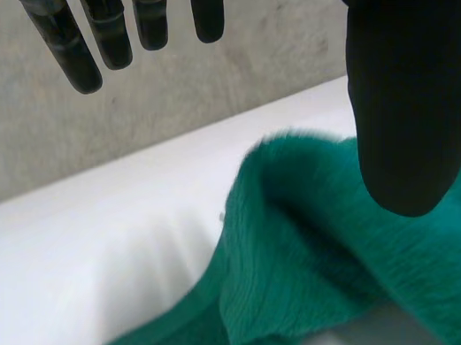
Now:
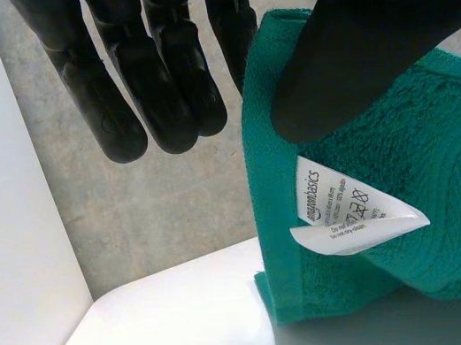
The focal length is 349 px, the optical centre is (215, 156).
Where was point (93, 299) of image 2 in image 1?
out of view
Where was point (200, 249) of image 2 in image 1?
[47, 178]
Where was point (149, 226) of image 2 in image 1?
out of view
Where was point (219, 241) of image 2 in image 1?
[68, 169]
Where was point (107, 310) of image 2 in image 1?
out of view
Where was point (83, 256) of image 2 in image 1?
out of view
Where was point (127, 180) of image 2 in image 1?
out of view
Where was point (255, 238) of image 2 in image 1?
[104, 165]
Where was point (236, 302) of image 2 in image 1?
[65, 227]
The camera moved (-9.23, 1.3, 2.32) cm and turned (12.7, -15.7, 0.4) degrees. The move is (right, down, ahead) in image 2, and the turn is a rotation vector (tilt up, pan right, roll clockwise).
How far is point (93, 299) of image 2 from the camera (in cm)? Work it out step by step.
Match in image 1: out of view, so can't triangulate
Depth: about 59.0 cm
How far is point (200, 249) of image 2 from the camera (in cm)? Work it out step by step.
Match in image 1: (47, 178)
Lens distortion: small
Without the rotation = (47, 178) rotated by (-12.7, 15.7, -0.4) degrees = (150, 254)
Shift in x = 150 - 200 = -50 px
Pixels from centre = 150 - 215 = -65 px
Depth = (focal length * move right - pixels from centre * move ahead) / shift = (349 * (-9.23) - (-65) * 2.32) / (-50) = (-3221.27 - (-150.8)) / (-50) = -3070.47 / (-50) = 61.4 cm
